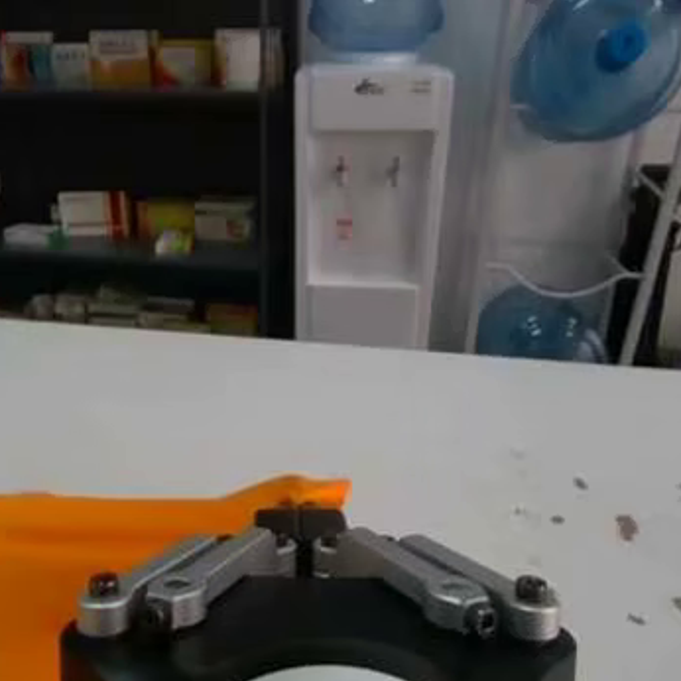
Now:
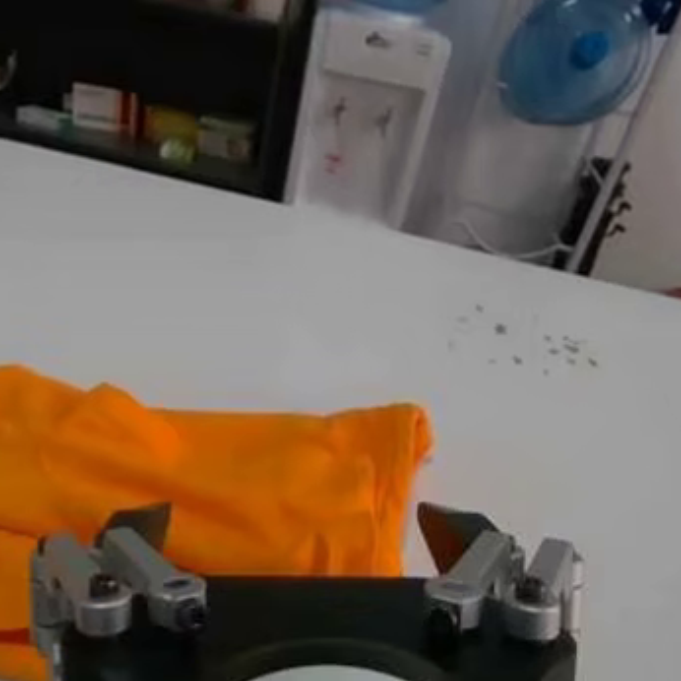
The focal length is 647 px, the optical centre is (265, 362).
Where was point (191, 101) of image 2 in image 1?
[184, 188]
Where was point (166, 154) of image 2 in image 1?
[162, 249]
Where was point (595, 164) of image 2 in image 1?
[647, 173]
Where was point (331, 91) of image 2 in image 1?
[327, 152]
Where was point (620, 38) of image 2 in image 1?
[655, 25]
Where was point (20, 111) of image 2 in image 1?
[7, 232]
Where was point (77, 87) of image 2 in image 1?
[63, 197]
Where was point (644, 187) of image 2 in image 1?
out of view
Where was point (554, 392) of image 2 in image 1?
out of view
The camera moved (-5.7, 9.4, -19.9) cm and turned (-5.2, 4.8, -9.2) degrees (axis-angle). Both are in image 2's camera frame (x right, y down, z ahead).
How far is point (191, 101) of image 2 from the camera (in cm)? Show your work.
Same point in image 1: (184, 188)
Lens distortion: small
With the camera's turn undone = (184, 188) rotated by (5.2, -4.8, 9.2) degrees = (160, 105)
Disparity in x = 160 - 191 = -31 px
Pixels from centre = 160 - 265 = -105 px
Depth = (focal length * move right - pixels from centre * move ahead) / disparity = (647 * (-5.7) - (-105) * (-19.9)) / (-31) = (-3687.9 - 2089.5) / (-31) = -5777.4 / (-31) = 186.4 cm
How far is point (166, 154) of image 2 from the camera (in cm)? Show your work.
Same point in image 1: (162, 249)
Lens distortion: small
With the camera's turn undone = (162, 249) rotated by (5.2, -4.8, 9.2) degrees = (128, 165)
Disparity in x = 128 - 166 = -38 px
Pixels from centre = 128 - 265 = -137 px
Depth = (focal length * move right - pixels from centre * move ahead) / disparity = (647 * (-5.7) - (-137) * (-19.9)) / (-38) = (-3687.9 - 2726.3) / (-38) = -6414.2 / (-38) = 168.8 cm
